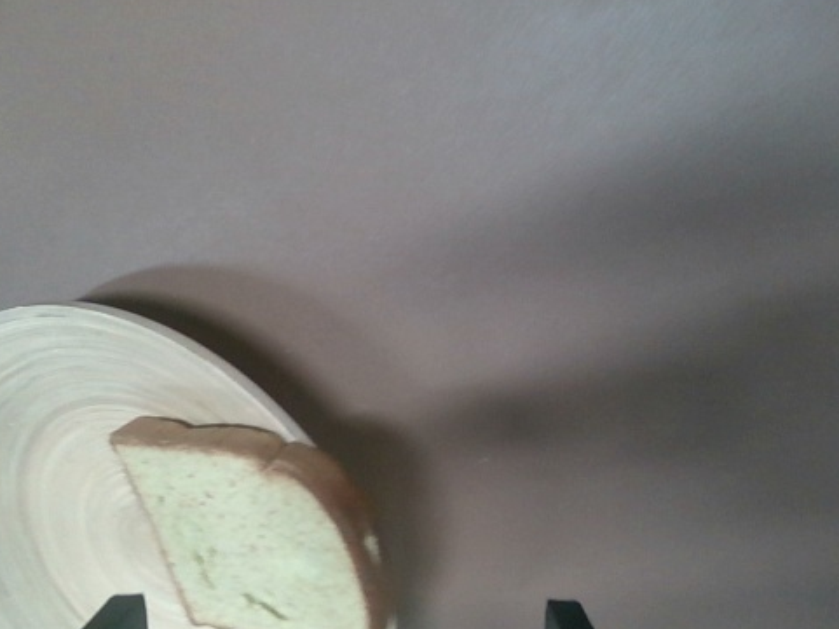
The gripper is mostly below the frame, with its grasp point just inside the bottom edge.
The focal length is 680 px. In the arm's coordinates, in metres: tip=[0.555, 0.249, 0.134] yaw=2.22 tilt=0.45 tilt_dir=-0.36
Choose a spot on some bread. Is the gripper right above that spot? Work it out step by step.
Bread: at (262, 523)
Spot straight below the gripper: (492, 405)
Offset right in the picture ≈ -0.088 m
Offset up in the picture ≈ -0.050 m
Picture right, in the arm's axes = (cos(yaw), sin(yaw)) = (cos(2.22), sin(2.22)) = (-0.605, 0.797)
Picture up, in the arm's axes = (-sin(yaw), cos(yaw)) = (-0.797, -0.605)
Move = offset right · picture right + offset up · picture up = -0.088 · (-0.605, 0.797) + (-0.050) · (-0.797, -0.605) = (0.093, -0.040) m
Goal = tip + move = (0.555, 0.249) + (0.093, -0.040) = (0.648, 0.209) m
Distance to move = √(0.093² + (-0.040)²) = 0.101 m
Lined up (within 0.02 m)? 0.101 ≥ 0.02, so no
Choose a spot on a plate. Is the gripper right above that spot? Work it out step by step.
Plate: at (30, 516)
Spot straight below the gripper: (492, 405)
Offset right in the picture ≈ -0.273 m
Offset up in the picture ≈ -0.104 m
Picture right, in the arm's axes = (cos(yaw), sin(yaw)) = (cos(2.22), sin(2.22)) = (-0.605, 0.797)
Picture up, in the arm's axes = (-sin(yaw), cos(yaw)) = (-0.797, -0.605)
Move = offset right · picture right + offset up · picture up = -0.273 · (-0.605, 0.797) + (-0.104) · (-0.797, -0.605) = (0.248, -0.155) m
Goal = tip + move = (0.555, 0.249) + (0.248, -0.155) = (0.803, 0.094) m
Distance to move = √(0.248² + (-0.155)²) = 0.292 m
Lined up (within 0.02 m)? 0.292 ≥ 0.02, so no
